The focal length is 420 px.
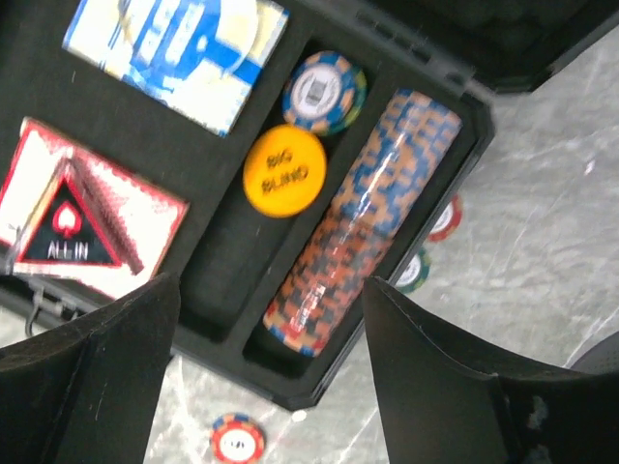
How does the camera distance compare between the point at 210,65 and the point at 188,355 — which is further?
the point at 188,355

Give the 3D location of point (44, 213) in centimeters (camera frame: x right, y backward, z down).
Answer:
(-13.5, -20.4, -1.0)

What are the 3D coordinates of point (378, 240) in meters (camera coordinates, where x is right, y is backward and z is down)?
(0.035, -0.219, 0.004)

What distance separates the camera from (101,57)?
0.646ft

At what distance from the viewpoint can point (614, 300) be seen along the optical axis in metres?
0.307

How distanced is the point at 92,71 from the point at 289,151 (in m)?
0.109

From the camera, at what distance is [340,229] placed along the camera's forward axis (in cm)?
21.8

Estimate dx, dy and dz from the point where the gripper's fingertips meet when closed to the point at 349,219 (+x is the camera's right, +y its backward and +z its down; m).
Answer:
(0.035, -0.068, -0.024)

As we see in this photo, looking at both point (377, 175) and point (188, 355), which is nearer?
point (377, 175)

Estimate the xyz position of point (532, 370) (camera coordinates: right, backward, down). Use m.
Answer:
(0.035, -0.068, 0.022)

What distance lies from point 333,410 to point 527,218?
0.194 metres

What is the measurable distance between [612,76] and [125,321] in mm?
317

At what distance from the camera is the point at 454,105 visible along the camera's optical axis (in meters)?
0.221

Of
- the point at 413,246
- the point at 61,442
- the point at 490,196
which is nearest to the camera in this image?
the point at 61,442

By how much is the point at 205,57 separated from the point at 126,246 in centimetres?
10.5

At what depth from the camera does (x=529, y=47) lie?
0.689ft

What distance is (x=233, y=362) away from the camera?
0.807ft

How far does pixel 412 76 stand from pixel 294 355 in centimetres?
17.3

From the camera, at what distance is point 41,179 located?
0.680 feet

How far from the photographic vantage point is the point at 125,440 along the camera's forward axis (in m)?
0.098

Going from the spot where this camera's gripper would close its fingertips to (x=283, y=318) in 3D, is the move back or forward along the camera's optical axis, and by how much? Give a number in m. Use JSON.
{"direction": "forward", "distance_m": 0.080}

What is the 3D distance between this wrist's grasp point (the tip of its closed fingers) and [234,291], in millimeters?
116

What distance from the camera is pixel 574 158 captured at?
0.929 ft

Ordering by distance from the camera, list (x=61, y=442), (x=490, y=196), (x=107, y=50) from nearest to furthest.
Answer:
(x=61, y=442) < (x=107, y=50) < (x=490, y=196)

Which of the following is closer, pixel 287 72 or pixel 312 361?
pixel 287 72

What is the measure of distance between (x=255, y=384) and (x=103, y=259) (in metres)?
0.114

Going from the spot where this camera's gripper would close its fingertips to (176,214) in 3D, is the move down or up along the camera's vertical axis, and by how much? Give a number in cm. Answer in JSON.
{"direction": "up", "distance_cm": 2.7}
